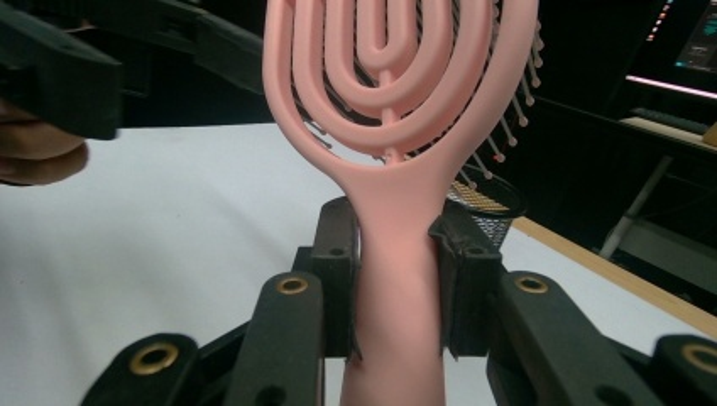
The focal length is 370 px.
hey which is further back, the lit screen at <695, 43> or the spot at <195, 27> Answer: lit screen at <695, 43>
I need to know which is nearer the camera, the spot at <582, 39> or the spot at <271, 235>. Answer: spot at <271, 235>
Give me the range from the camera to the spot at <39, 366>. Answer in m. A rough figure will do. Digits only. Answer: 0.18
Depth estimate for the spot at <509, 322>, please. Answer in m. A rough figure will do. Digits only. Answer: 0.06
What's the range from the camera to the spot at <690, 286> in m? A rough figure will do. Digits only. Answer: 1.61
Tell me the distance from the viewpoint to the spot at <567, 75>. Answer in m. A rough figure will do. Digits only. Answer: 1.41
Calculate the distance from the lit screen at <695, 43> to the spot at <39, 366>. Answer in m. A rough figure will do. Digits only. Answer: 1.71
